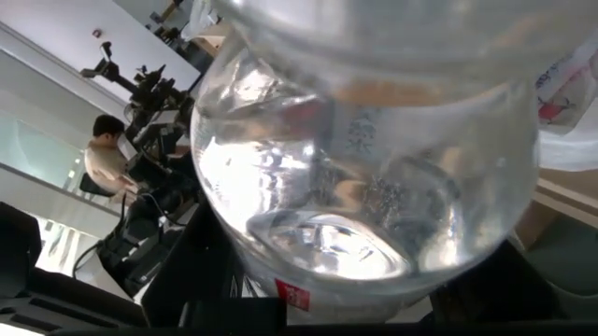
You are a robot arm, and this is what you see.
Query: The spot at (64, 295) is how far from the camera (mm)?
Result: Approx. 283 mm.
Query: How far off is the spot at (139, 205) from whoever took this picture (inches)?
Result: Approx. 23.4 in.
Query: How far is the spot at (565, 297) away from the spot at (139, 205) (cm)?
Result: Approx. 121.9 cm.
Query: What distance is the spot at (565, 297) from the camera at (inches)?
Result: Approx. 36.4 in.
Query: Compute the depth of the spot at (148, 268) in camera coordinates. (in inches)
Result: Approx. 23.8 in.
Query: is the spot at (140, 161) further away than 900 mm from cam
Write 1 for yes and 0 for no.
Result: 0
